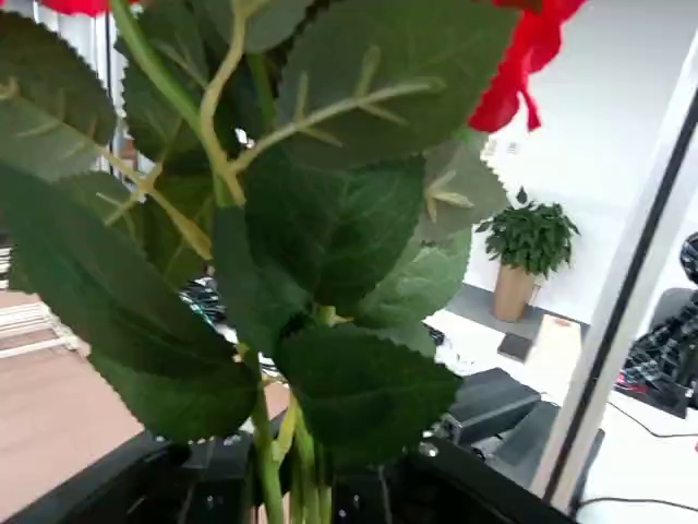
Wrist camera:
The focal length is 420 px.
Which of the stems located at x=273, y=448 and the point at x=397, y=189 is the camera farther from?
stems located at x=273, y=448

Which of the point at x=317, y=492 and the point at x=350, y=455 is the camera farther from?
point at x=317, y=492

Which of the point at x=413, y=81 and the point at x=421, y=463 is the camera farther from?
point at x=421, y=463

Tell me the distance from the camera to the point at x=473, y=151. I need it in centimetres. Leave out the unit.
8.7

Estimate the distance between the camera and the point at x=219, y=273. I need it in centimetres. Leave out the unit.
6.9

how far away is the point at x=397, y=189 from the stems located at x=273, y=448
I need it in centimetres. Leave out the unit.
7.1

